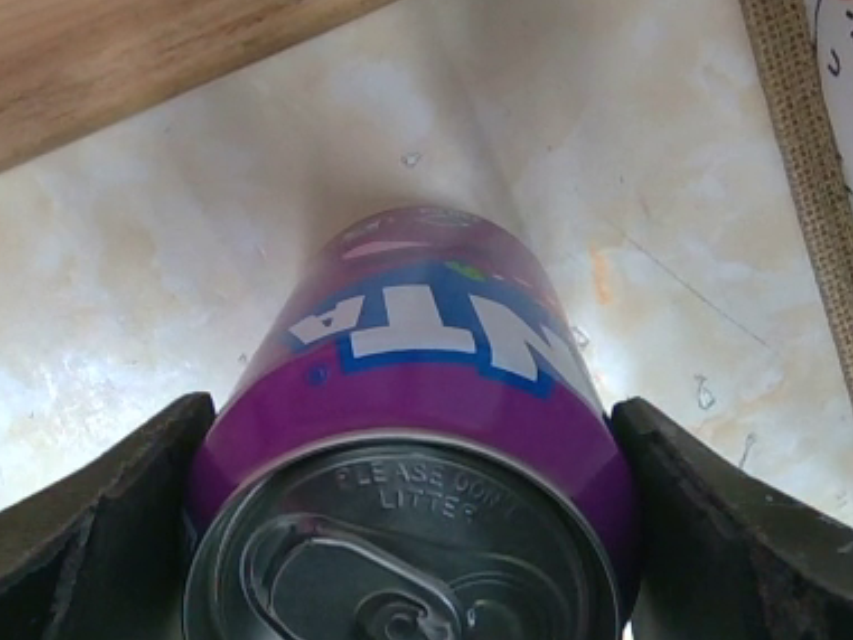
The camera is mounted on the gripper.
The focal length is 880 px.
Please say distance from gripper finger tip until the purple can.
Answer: Distance is 0.047 m.
